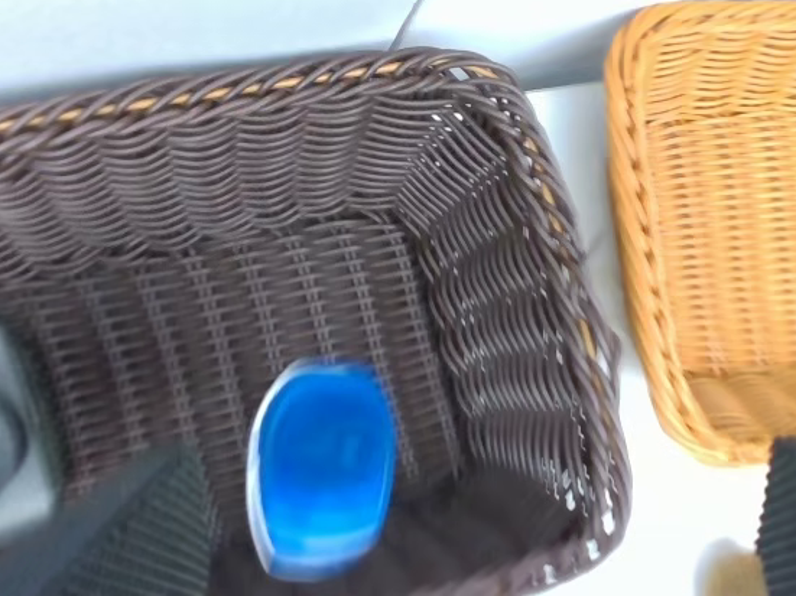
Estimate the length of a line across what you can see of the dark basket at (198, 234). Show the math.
Actual size ~ 21.0 cm
Edges: (49, 373), (591, 303)
Size in the image = sqrt((591 - 49)**2 + (373 - 303)**2) = 547 px
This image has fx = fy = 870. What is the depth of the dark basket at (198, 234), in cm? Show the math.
Depth = focal length * actual size / size in the image = 870 * 21.0 / 547 = 33.4 cm
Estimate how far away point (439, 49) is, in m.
0.31
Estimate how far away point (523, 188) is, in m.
0.32
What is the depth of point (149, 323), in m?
0.35
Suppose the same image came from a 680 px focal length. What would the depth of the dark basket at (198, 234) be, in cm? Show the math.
Depth = focal length * actual size / size in the image = 680 * 21.0 / 547 = 26.1 cm
